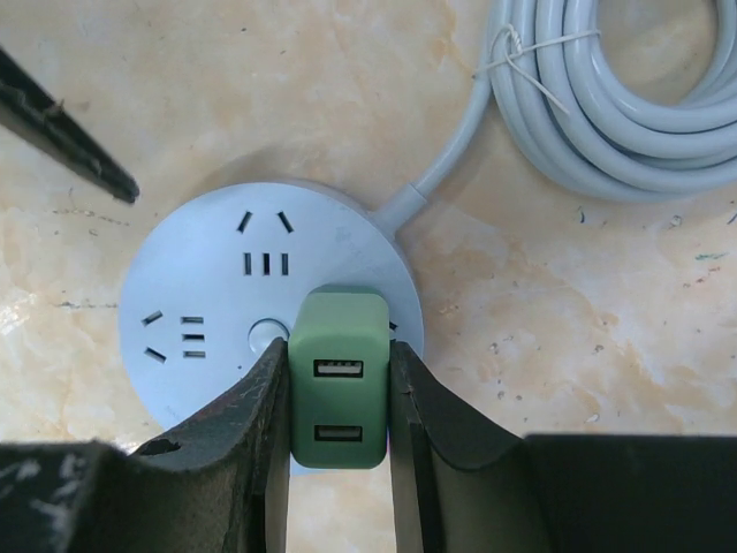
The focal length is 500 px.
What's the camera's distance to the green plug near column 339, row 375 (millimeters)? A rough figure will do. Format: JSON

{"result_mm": 122}

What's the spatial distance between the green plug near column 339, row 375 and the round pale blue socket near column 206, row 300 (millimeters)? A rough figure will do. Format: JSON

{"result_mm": 69}

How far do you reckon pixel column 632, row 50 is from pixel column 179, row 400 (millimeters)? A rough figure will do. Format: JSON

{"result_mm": 205}

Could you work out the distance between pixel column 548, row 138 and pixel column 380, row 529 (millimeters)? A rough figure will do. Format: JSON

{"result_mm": 176}

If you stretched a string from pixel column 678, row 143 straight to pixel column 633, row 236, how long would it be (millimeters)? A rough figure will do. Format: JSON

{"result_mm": 45}

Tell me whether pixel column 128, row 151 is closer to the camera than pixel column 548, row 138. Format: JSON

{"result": false}

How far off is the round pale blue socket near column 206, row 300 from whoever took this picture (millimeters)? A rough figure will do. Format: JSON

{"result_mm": 169}

